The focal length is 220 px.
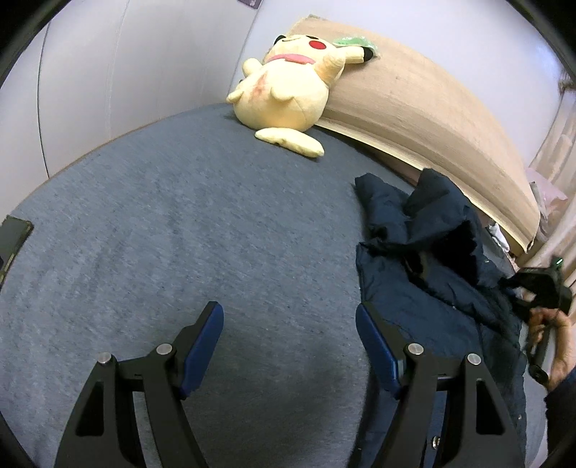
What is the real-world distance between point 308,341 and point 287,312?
28mm

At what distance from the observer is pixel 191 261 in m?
0.164

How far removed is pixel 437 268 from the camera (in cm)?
25.3

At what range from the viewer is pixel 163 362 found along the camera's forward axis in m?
0.062

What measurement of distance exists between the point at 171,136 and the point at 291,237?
0.258 m

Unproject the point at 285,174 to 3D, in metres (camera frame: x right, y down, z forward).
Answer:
(-0.001, -0.103, 0.307)

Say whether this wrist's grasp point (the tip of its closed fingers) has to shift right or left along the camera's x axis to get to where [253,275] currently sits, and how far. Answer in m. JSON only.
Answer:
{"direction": "left", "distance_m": 0.026}

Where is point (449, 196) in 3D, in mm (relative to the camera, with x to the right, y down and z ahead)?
(195, -59, 206)

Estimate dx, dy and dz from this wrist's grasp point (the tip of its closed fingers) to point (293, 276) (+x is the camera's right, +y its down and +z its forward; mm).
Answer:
(6, -8, 60)

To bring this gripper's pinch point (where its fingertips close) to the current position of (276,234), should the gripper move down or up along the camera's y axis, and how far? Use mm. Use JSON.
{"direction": "up", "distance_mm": 46}

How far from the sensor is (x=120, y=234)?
0.151m

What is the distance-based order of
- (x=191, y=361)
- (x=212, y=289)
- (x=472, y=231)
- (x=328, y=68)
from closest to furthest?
(x=191, y=361) → (x=212, y=289) → (x=472, y=231) → (x=328, y=68)

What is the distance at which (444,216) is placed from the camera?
20.5 cm

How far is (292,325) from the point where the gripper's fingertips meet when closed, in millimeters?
39

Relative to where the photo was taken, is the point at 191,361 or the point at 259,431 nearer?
the point at 191,361

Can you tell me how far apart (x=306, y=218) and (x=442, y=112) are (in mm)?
601

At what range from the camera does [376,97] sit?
0.472m

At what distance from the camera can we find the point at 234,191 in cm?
24.0

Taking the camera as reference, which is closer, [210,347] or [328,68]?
[210,347]

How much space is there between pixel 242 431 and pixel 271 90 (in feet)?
1.593

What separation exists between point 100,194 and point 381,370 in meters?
0.271

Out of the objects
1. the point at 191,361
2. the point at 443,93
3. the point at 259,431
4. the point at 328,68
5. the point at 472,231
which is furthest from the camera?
the point at 443,93

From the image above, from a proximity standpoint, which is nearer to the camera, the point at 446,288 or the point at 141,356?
the point at 141,356

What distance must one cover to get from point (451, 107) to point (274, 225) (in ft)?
2.319

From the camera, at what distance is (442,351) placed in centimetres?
17.3

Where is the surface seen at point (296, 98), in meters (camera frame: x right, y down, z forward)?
(0.019, -0.285, 0.356)

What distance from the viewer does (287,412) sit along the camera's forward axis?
11.4 centimetres
